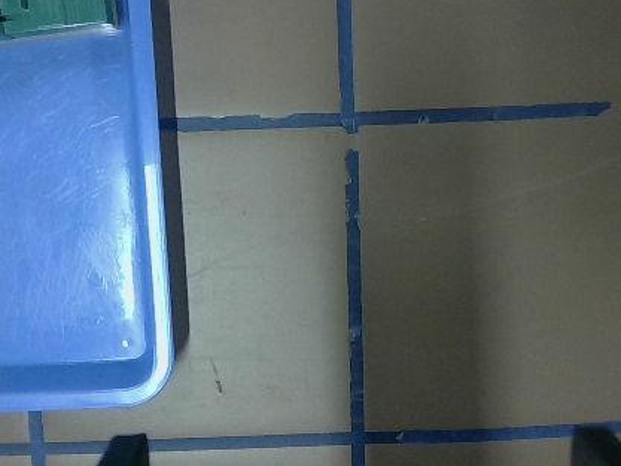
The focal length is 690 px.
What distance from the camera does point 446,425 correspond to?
523mm

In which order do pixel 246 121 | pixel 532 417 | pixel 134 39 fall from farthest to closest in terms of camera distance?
pixel 532 417
pixel 246 121
pixel 134 39

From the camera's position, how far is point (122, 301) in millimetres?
498

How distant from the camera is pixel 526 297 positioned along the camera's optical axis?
1.663 feet

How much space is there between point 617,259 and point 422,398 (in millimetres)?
174

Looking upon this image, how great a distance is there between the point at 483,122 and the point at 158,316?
0.864 ft

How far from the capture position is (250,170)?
48.6cm

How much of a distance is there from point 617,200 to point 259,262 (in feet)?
0.85

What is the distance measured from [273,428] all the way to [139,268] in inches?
6.09

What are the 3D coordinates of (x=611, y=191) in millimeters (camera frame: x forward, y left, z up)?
(495, -215, 30)

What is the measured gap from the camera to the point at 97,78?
18.49 inches

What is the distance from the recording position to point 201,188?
0.49 metres

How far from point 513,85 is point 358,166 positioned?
0.12 meters

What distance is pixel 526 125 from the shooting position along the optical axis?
48.5cm

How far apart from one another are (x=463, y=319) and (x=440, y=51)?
0.19 metres

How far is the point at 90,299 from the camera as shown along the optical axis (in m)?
0.50

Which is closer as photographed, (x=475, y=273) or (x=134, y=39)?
(x=134, y=39)

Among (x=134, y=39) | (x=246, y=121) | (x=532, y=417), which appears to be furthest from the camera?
(x=532, y=417)

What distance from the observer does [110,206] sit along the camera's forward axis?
486mm

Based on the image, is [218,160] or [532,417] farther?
[532,417]

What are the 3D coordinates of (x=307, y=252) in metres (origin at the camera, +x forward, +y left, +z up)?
(0.498, 0.002, -0.014)

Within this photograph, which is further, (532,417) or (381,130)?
(532,417)

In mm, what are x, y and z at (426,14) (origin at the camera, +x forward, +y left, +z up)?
(470, -80, 151)
